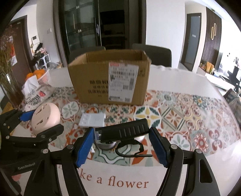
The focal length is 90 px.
**Question:** how far past the spot at pixel (x=190, y=145) is the spot at pixel (x=65, y=81), depth-wise
**Answer:** 26.8 centimetres.

**Question:** how far past the black bike light at (x=124, y=132) is the white rectangular adapter at (x=91, y=119), depth-wise
**Answer:** 14.5 centimetres.

**Question:** how far past the patterned tablecloth at (x=180, y=114) is the spot at pixel (x=193, y=90), depth-wise
**Answer:** 10.4 centimetres.

**Question:** Is it the case that the open cardboard box at (x=108, y=80) is closer to the camera than the spot at pixel (x=111, y=139)? Reply YES or NO.
**Answer:** NO.

